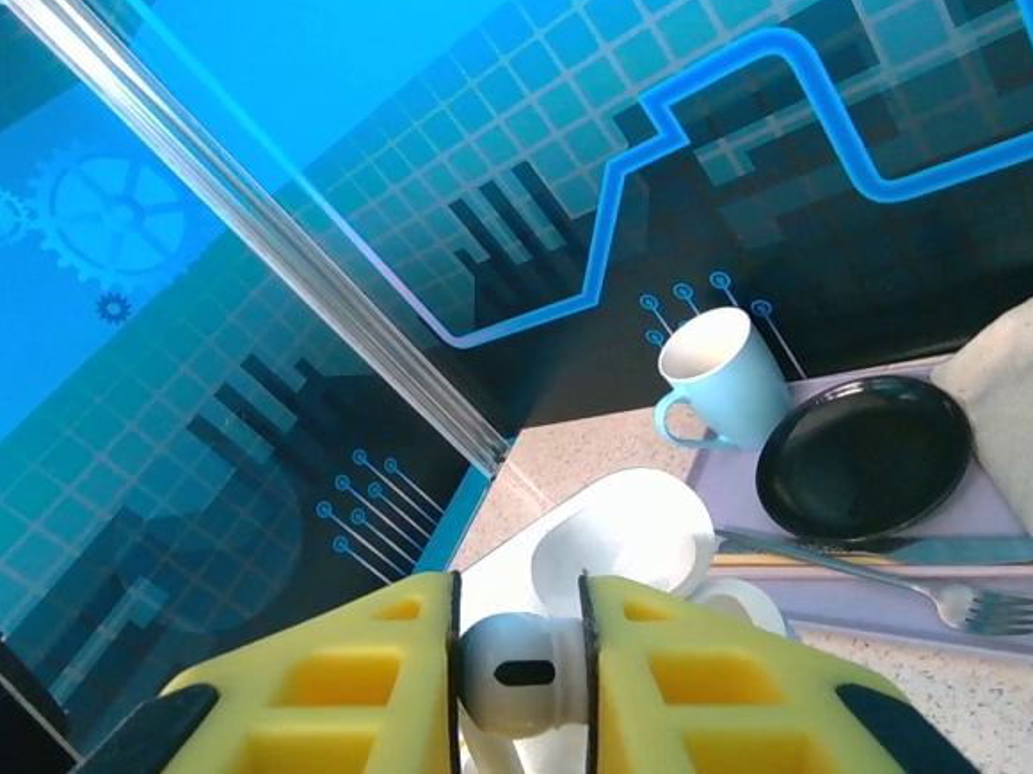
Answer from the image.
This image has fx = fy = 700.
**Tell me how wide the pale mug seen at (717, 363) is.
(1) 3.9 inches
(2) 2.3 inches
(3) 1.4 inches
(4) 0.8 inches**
(1)

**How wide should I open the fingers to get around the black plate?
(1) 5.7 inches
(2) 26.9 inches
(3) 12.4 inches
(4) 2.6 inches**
(1)

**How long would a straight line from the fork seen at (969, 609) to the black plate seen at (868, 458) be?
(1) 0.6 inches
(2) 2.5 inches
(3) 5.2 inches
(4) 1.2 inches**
(3)

